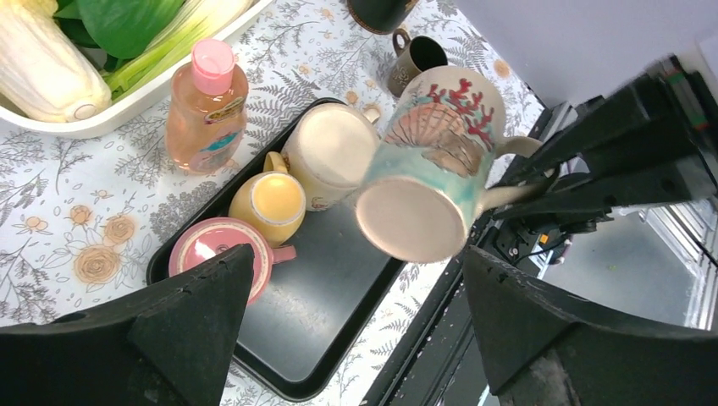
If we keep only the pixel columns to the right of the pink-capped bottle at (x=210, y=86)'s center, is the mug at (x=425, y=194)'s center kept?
yes
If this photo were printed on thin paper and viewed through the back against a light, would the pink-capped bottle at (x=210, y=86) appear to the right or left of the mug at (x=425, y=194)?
right
